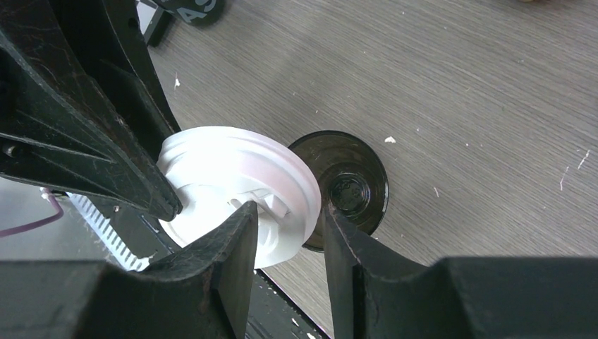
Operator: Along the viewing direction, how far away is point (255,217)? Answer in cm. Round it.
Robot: 14 cm
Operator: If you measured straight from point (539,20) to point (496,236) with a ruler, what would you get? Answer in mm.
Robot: 194 mm
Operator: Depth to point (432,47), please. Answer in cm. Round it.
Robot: 30 cm
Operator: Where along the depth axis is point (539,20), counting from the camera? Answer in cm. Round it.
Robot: 27 cm
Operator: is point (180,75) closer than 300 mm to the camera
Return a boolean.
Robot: false
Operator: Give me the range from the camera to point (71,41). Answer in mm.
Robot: 128 mm
